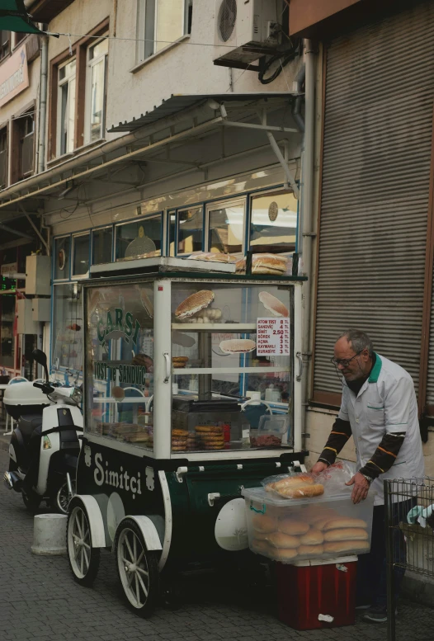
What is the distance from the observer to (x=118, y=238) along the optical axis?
15.1 metres

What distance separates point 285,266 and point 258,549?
2.10 m

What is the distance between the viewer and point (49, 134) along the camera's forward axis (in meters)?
17.8

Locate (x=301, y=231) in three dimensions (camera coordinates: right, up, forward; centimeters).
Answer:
(94, 99, 955)

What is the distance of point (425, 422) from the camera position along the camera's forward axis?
292 inches

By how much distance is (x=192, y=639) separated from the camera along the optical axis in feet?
17.0

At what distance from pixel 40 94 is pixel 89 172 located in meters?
6.77

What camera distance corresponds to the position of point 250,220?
35.7 ft

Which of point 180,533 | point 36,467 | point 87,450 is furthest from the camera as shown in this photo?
point 36,467

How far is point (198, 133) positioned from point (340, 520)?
5.62 m

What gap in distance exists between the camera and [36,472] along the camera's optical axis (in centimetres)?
833

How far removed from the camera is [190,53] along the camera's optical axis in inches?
477

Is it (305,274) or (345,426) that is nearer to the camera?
(345,426)

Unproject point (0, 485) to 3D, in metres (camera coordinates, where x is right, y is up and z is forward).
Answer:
(-2.65, -2.02, 10.51)

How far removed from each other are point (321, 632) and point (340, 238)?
14.8ft

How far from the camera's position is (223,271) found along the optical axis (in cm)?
593

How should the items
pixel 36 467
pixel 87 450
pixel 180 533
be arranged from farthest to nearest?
pixel 36 467
pixel 87 450
pixel 180 533

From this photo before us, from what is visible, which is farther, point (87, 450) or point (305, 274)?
point (305, 274)

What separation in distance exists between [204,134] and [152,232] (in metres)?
3.20

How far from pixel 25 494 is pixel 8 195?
8058mm

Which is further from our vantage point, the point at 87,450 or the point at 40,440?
the point at 40,440

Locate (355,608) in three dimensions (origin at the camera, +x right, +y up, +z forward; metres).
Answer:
(0.90, -1.88, 5.62)

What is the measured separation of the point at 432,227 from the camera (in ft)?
24.4
